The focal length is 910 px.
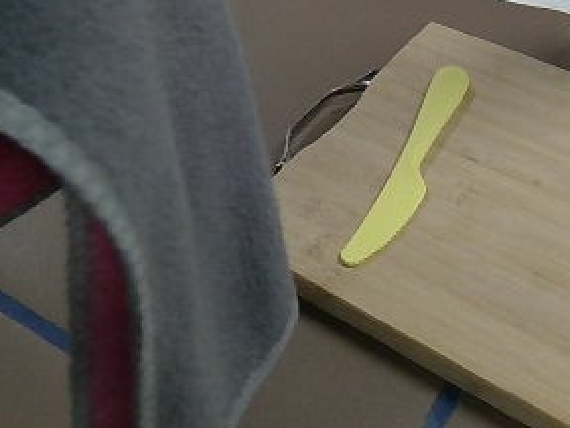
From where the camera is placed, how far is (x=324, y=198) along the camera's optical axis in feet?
1.690

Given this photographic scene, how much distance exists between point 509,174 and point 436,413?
0.509 ft

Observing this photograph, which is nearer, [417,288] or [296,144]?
[417,288]

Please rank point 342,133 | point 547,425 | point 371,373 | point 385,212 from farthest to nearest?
point 342,133
point 385,212
point 371,373
point 547,425

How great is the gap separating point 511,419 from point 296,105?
0.805 feet

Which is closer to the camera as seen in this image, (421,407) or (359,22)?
(421,407)

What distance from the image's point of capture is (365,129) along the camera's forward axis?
0.553 meters

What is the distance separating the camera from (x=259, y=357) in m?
0.331

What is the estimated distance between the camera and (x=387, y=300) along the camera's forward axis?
46.6cm

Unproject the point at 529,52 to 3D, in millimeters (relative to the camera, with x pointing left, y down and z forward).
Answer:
(-167, -111, 625)

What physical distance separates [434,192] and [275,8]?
22.4cm

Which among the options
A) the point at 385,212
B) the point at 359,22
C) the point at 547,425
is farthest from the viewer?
the point at 359,22

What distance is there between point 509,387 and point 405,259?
0.087 metres

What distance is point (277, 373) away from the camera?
45.6 cm

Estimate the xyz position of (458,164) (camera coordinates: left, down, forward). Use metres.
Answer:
(-0.100, -0.029, 0.531)

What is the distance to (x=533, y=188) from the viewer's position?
519 millimetres

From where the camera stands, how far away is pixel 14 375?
1.487ft

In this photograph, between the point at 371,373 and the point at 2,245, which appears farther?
the point at 2,245

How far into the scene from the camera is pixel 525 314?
0.461m

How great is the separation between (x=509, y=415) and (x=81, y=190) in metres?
0.294

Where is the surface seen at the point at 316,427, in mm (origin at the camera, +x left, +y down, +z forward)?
(-14, 99, 435)

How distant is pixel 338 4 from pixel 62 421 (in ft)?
1.224

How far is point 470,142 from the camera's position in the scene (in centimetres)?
54.4
